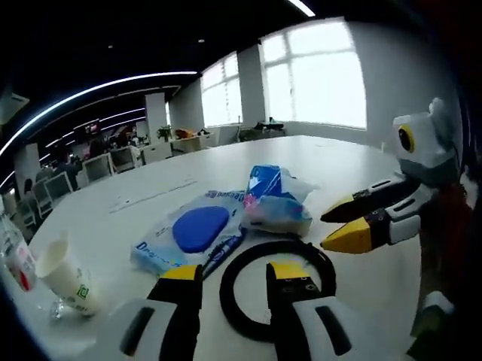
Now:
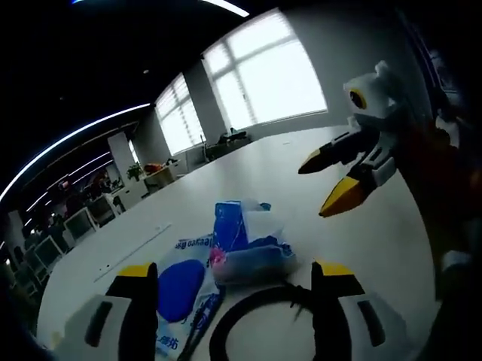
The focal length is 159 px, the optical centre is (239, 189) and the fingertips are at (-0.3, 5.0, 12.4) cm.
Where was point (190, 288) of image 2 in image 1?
[212, 228]
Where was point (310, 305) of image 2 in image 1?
[315, 264]
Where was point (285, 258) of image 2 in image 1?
[303, 218]
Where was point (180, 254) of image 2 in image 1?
[208, 201]
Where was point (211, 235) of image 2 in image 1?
[242, 191]
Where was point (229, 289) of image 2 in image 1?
[251, 233]
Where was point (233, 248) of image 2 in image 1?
[269, 196]
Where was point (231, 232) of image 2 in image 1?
[266, 185]
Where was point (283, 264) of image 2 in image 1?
[302, 222]
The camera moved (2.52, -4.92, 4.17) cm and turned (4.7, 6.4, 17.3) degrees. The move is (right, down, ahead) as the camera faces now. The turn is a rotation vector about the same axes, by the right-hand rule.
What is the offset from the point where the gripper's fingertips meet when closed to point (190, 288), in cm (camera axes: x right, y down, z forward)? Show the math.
Match in image 1: (212, 228)
Lens distortion: too large to triangulate
Estimated depth ≈ 18.5 cm
Right of the camera ≈ -6.9 cm
Down from the camera ≈ 13.9 cm
Offset = (right, down, depth) - fingertips = (-6.9, 13.9, 18.5) - (-0.3, 5.0, 12.4) = (-6.6, 8.9, 6.1) cm
If I closed now, would that point be between the fingertips? no
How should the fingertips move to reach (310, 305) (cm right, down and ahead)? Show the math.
Match in image 1: (315, 264)
Lens distortion: too large to triangulate
Estimated depth ≈ 12.9 cm
Right of the camera ≈ 8.0 cm
Down from the camera ≈ 12.9 cm
Offset = (right, down, depth) - fingertips = (8.0, 12.9, 12.9) - (-0.3, 5.0, 12.4) = (8.3, 7.9, 0.5) cm
If I closed now, would that point be between the fingertips? no
